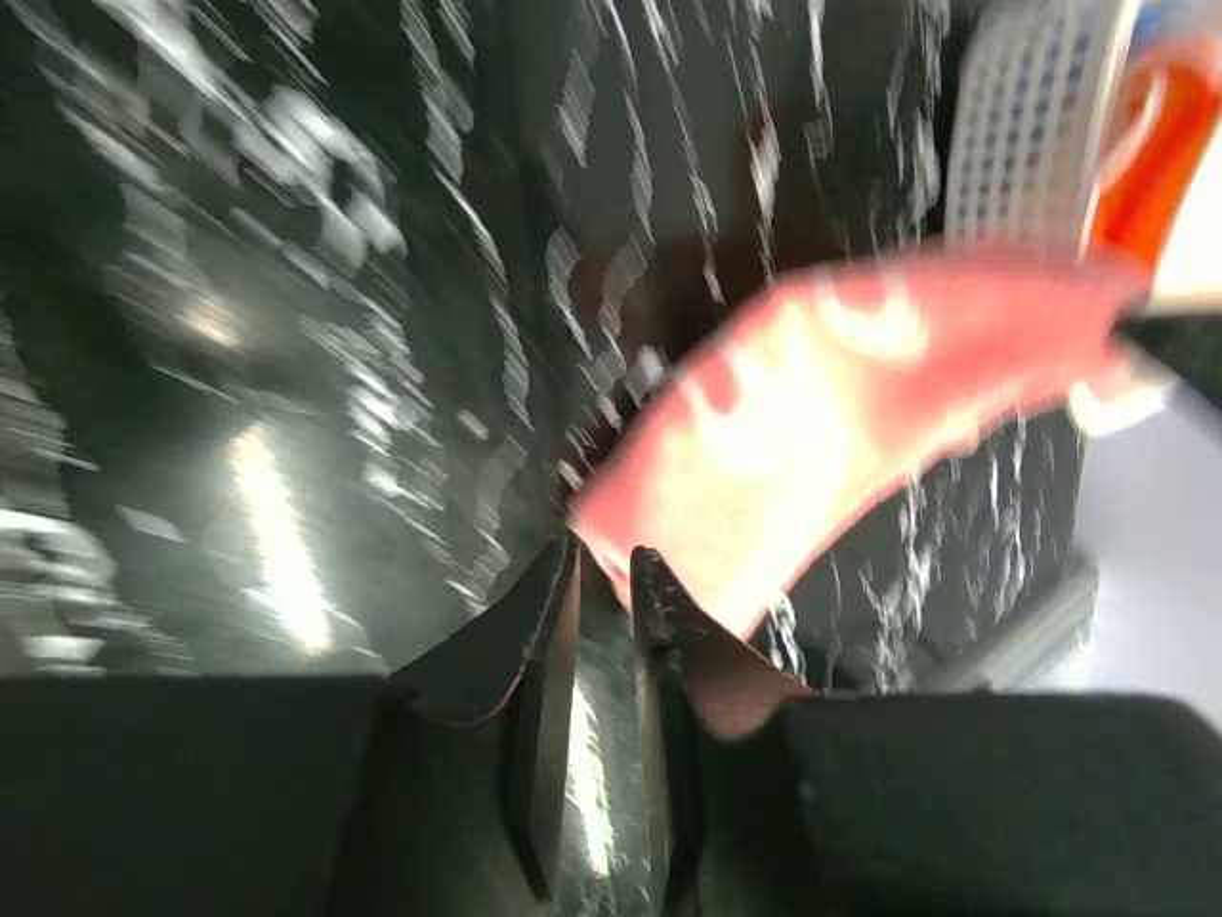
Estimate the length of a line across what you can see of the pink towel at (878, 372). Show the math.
Physical span ≈ 19.2 cm
Endpoints: (607, 572), (1039, 254)
Apparent span = √((1039 - 607)² + (572 - 254)²) = 536 px
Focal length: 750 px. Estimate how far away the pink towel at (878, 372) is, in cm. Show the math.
Depth = focal length · physical span / apparent span = 750 · 19.2 / 536 = 26.9 cm
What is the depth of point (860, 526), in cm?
43.6
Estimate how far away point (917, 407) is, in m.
0.284
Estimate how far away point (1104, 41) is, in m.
0.311
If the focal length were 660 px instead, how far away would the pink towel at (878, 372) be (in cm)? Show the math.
Depth = focal length · physical span / apparent span = 660 · 19.2 / 536 = 23.6 cm
